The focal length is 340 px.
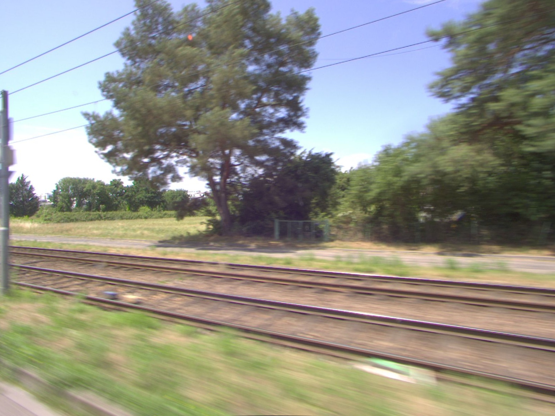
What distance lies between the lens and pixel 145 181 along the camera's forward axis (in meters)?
21.8

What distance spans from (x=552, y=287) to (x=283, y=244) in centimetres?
1398

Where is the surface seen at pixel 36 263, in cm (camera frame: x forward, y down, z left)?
(1320, 211, 946)

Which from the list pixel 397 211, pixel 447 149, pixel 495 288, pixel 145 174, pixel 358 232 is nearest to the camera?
pixel 495 288

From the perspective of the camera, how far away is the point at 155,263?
1326cm

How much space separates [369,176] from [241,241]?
898 centimetres

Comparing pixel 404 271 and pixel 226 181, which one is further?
pixel 226 181

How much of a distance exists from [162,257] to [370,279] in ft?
30.0

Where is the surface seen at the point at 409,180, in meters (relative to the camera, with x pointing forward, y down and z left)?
(15.86, -1.21, -6.10)

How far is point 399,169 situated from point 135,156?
1586 centimetres

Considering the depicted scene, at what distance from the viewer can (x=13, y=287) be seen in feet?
23.7

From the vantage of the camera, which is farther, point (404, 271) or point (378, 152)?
point (378, 152)

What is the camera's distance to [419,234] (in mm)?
17740

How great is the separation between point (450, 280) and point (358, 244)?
9.50 metres

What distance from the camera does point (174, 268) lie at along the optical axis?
1088 cm

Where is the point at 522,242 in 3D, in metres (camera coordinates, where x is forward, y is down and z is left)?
(17.95, 1.71, -12.76)

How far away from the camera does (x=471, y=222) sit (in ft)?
57.7

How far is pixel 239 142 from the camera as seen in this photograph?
17.1 m

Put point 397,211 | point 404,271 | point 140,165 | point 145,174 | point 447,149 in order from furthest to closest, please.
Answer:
point 140,165 → point 145,174 → point 397,211 → point 447,149 → point 404,271

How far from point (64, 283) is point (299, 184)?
17208 mm

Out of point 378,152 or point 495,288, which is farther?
point 378,152

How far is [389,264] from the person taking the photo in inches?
425

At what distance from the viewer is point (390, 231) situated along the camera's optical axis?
1839 centimetres
